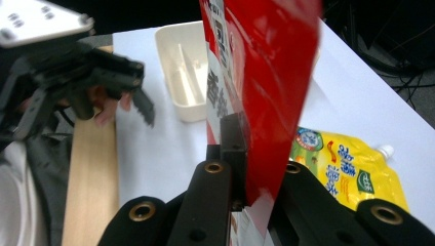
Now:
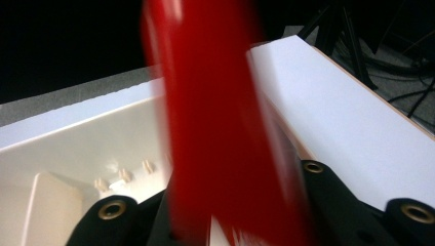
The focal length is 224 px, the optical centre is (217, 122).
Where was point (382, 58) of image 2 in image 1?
[373, 56]
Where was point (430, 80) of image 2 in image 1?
[407, 79]
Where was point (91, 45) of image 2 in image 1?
[131, 0]
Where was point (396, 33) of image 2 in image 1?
[388, 34]
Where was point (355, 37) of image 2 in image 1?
[354, 32]
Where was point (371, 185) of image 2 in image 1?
[338, 84]
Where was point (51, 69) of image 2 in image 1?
[92, 15]
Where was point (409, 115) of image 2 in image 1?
hidden
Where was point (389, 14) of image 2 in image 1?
[385, 17]
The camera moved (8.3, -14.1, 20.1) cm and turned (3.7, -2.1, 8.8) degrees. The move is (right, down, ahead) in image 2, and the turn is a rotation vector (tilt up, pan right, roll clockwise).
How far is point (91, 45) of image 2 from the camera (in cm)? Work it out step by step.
Same point in image 1: (131, 0)
Lens distortion: small
Without the rotation = (131, 0) rotated by (-3.7, 2.1, -8.8) degrees = (127, 33)
Disparity in x = 127 - 91 = 36 px
Pixels from centre = 127 - 217 = -90 px
Depth = (focal length * move right - pixels from centre * move ahead) / disparity = (224 * 8.3 - (-90) * 20.1) / 36 = (1859.2 - (-1809)) / 36 = 3668.2 / 36 = 101.9 cm
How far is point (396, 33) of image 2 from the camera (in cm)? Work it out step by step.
Same point in image 1: (388, 34)
Lens distortion: small
Without the rotation = (388, 34) rotated by (-3.7, 2.1, -8.8) degrees = (382, 23)
Disparity in x = 382 - 396 = -14 px
Pixels from centre = 382 - 217 = 165 px
Depth = (focal length * move right - pixels from centre * move ahead) / disparity = (224 * 8.3 - 165 * 20.1) / (-14) = (1859.2 - 3316.5) / (-14) = -1457.3 / (-14) = 104.1 cm
